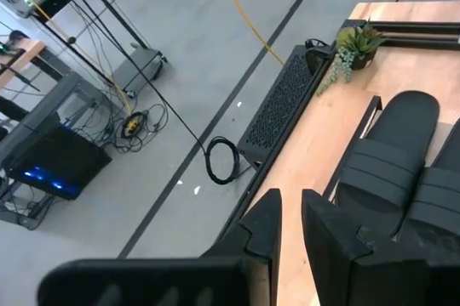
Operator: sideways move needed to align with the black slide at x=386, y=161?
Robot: 0.14 meters right.
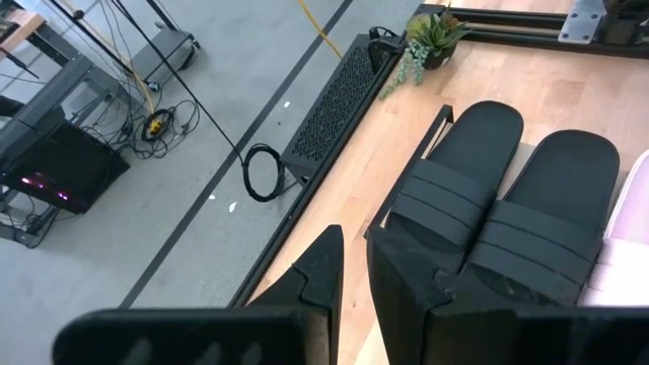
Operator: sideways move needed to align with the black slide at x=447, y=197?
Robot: 0.11 meters right.
